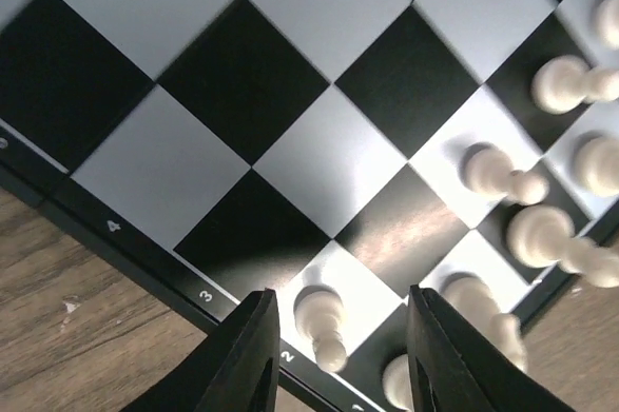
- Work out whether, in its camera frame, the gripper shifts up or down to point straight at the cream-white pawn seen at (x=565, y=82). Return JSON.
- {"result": "up"}
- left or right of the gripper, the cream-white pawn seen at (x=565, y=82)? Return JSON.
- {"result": "right"}
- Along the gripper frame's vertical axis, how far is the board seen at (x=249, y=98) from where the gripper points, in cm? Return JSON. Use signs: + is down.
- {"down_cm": -4.1}
